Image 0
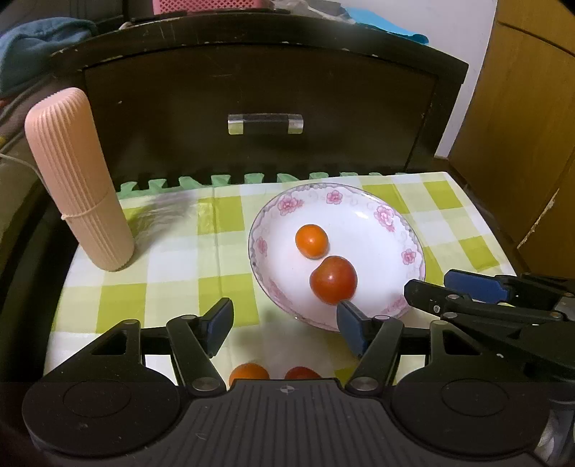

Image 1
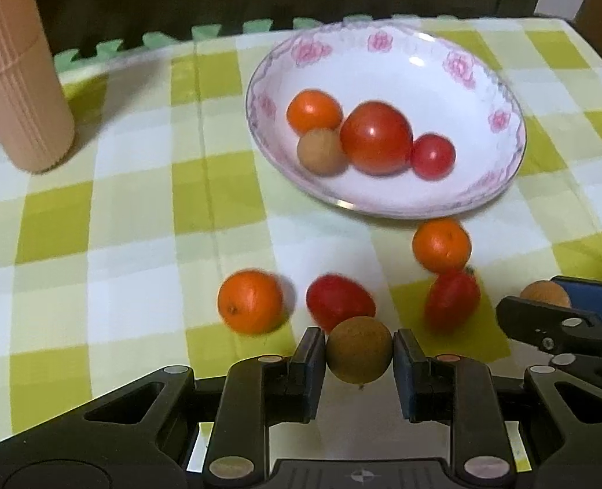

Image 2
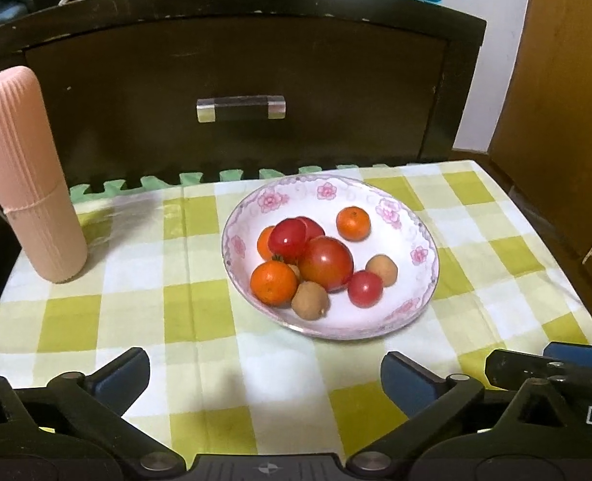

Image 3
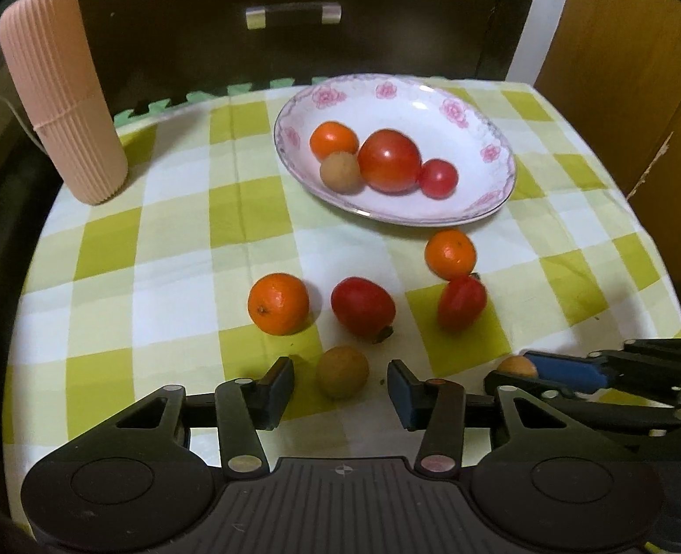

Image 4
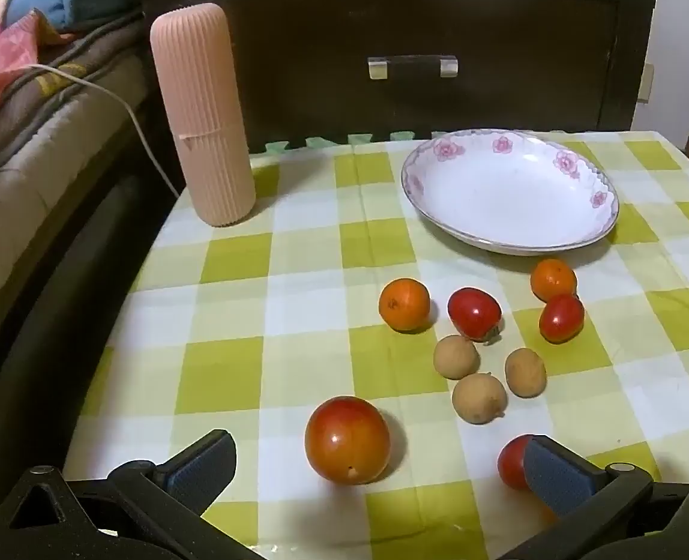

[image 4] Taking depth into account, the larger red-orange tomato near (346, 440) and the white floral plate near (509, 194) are 28 centimetres apart.
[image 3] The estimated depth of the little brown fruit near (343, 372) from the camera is 15 centimetres.
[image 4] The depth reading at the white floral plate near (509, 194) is 38 centimetres.
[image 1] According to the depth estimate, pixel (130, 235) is 25 centimetres from the camera.
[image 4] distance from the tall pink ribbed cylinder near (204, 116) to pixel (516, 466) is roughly 31 centimetres
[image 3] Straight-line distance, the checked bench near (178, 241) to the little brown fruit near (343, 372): 14 centimetres.
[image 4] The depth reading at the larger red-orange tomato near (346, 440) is 20 centimetres.
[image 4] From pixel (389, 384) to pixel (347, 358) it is 3 centimetres.
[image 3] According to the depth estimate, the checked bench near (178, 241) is 20 centimetres from the camera.
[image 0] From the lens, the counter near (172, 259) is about 27 centimetres away.
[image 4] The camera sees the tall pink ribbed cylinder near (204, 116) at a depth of 31 centimetres.
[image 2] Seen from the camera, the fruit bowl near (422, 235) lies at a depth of 32 centimetres.
